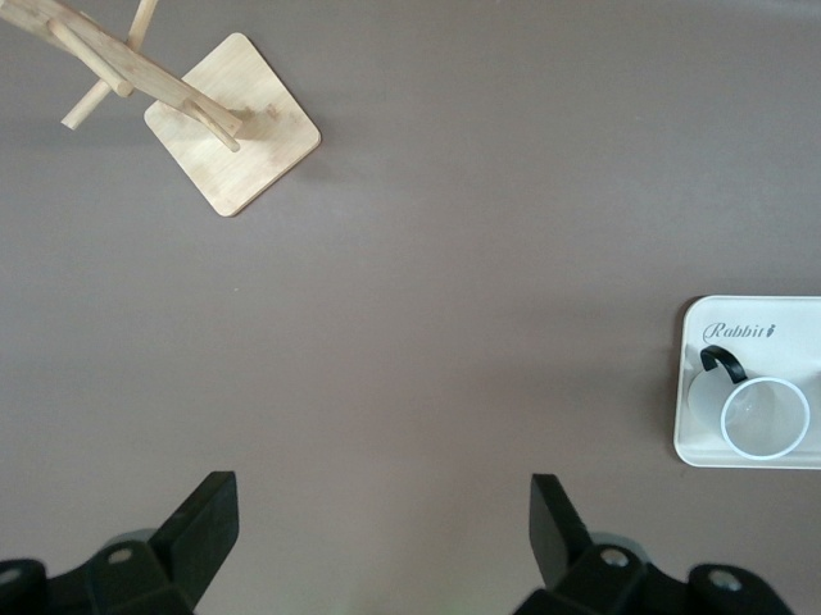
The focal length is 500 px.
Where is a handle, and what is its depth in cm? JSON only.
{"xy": [713, 355], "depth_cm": 57.4}
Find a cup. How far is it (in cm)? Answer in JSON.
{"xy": [760, 413], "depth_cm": 62.5}
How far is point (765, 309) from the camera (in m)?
0.611
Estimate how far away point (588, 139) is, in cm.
59.5
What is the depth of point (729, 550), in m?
0.656
